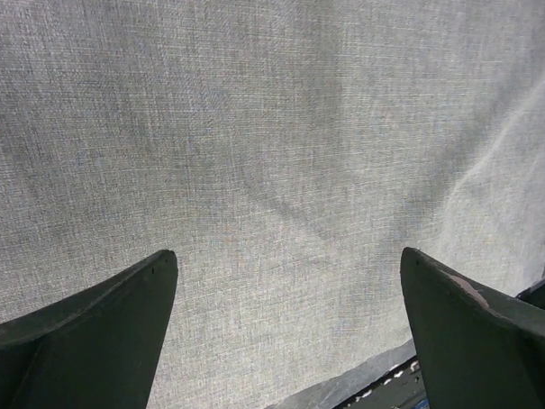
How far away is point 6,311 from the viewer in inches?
6.46

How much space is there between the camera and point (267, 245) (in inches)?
8.32

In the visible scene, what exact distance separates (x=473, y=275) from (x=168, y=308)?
0.885ft

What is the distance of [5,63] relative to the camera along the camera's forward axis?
137 mm

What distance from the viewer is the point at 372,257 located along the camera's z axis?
252mm

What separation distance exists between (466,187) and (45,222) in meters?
0.257

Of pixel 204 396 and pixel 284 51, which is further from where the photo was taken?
pixel 204 396

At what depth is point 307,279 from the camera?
233mm

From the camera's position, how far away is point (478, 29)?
0.743 feet

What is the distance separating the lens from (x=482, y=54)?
0.235 m

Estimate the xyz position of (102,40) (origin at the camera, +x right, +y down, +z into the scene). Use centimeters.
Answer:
(-6.2, -6.0, 14.6)

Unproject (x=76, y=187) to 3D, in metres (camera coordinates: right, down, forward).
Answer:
(-0.079, -0.007, 0.159)

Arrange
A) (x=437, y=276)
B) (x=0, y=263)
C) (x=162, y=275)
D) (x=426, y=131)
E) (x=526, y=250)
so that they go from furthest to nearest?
(x=526, y=250) > (x=426, y=131) > (x=0, y=263) > (x=162, y=275) > (x=437, y=276)

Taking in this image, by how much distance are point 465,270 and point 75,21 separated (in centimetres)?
30.6

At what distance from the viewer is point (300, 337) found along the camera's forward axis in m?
0.248

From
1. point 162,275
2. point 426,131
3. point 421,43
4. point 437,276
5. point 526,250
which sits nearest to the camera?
point 437,276

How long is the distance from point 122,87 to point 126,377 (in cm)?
10.6

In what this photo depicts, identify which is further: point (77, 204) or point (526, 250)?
point (526, 250)

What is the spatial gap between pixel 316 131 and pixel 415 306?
0.345 feet

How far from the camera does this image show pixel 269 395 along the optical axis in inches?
9.98

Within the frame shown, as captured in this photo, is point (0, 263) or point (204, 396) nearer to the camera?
point (0, 263)

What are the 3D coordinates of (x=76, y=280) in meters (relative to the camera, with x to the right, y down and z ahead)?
(-0.085, 0.033, 0.172)

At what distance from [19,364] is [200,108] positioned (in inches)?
4.94
